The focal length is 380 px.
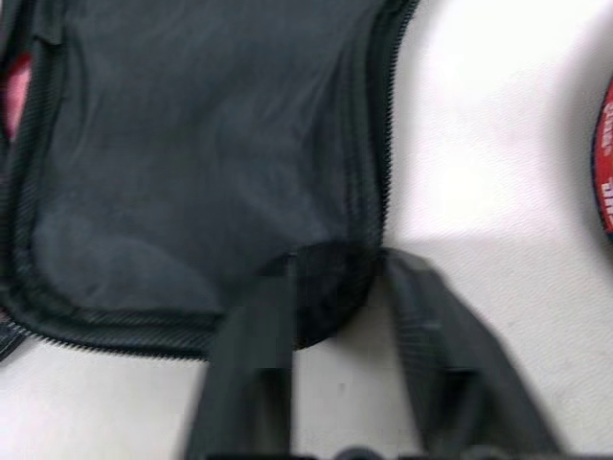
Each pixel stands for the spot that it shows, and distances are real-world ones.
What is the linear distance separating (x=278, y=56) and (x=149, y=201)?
6.1 centimetres

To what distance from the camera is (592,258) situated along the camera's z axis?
0.099 metres

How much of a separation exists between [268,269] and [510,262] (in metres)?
0.065

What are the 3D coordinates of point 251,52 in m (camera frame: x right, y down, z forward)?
(-0.016, -0.058, 0.123)

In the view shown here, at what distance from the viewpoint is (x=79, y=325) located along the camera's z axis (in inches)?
4.23

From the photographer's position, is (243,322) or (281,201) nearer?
(243,322)

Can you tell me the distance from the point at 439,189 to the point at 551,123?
39mm

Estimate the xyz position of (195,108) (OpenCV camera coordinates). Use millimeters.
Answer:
(-34, -40, 123)

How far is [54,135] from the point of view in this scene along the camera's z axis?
5.32 inches

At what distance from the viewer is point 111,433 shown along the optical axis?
0.113m

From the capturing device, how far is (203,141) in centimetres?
11.9

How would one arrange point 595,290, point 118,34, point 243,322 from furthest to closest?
point 118,34 > point 595,290 > point 243,322

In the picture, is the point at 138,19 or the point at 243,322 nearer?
the point at 243,322

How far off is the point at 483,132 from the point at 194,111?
0.091 metres

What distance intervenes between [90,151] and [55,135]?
0.019m

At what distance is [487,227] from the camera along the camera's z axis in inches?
4.14

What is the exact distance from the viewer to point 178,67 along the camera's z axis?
0.425 feet

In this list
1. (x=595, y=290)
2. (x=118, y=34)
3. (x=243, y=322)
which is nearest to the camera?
(x=243, y=322)

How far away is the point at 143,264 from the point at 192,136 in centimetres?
4.3

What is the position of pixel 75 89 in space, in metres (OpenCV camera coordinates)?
(-0.083, -0.052, 0.138)

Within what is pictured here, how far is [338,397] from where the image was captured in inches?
3.95

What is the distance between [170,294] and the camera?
10.6 cm

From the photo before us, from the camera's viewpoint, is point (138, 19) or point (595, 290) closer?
point (595, 290)
